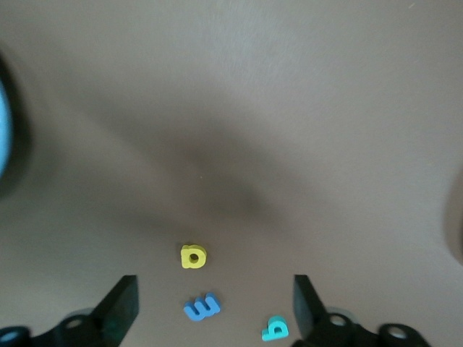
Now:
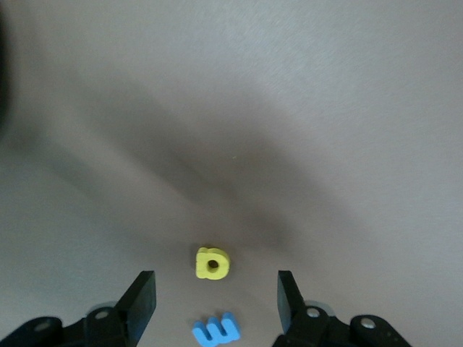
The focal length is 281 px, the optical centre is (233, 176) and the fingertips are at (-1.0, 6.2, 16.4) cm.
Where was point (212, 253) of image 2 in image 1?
[192, 248]
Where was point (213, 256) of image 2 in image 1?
[194, 250]
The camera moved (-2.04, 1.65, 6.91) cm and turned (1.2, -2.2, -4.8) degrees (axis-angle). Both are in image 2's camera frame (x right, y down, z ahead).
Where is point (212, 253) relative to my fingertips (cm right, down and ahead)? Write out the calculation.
Same point in image 1: (192, 248)
Lens distortion: small
Without the rotation = (192, 248) rotated by (-1.2, 2.2, 4.8) degrees = (197, 251)
Shift in x = 197 - 212 = -15 px
Pixels from centre = 197 - 233 = -36 px
Depth = (focal length · move right - pixels from centre · move ahead) / shift = (281 · (-2.04) - (-36) · 6.91) / (-15) = (-573.24 - (-248.76)) / (-15) = -324.48 / (-15) = 21.6 cm
Right of the camera = (x - centre x) · depth / focal length = (212 - 233) · 21.6 / 281 = -1.6 cm
Down from the camera = (y - centre y) · depth / focal length = (253 - 176) · 21.6 / 281 = 5.9 cm
From the fingertips = (right, down, depth) - fingertips = (-1.6, 5.9, 21.6) - (-1.0, 6.2, 16.4) = (-0.6, -0.3, 5.2) cm
Between the fingers? no
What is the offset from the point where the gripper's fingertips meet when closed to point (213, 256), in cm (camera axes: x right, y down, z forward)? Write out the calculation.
Same point in image 1: (194, 250)
Lens distortion: small
Without the rotation = (194, 250) rotated by (-1.2, 2.2, 4.8) degrees = (198, 253)
Shift in x = 198 - 213 = -15 px
Pixels from centre = 198 - 233 = -35 px
Depth = (focal length · move right - pixels from centre · move ahead) / shift = (281 · (-2.04) - (-35) · 6.91) / (-15) = (-573.24 - (-241.85)) / (-15) = -331.39 / (-15) = 22.1 cm
Right of the camera = (x - centre x) · depth / focal length = (213 - 233) · 22.1 / 281 = -1.6 cm
Down from the camera = (y - centre y) · depth / focal length = (256 - 176) · 22.1 / 281 = 6.3 cm
From the fingertips = (right, down, depth) - fingertips = (-1.6, 6.3, 22.1) - (-1.0, 6.2, 16.4) = (-0.6, 0.1, 5.7) cm
Between the fingers? no
